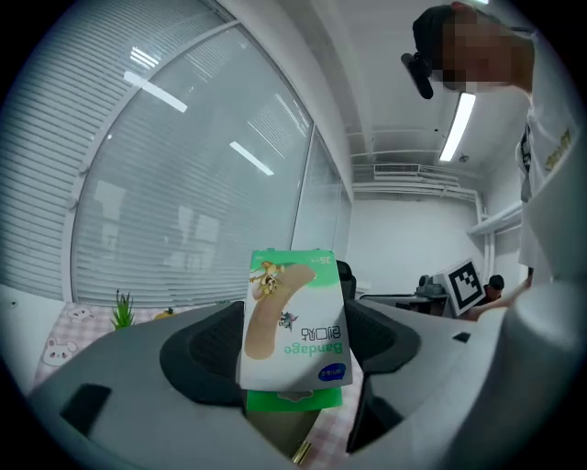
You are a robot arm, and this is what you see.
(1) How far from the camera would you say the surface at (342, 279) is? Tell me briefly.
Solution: The distance between the lens and the surface at (342, 279) is 117.6 centimeters.
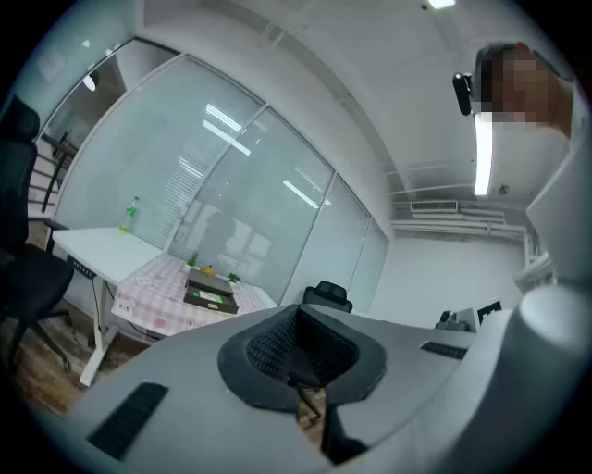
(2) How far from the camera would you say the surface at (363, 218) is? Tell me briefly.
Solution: The distance between the lens and the surface at (363, 218) is 210.9 centimeters.
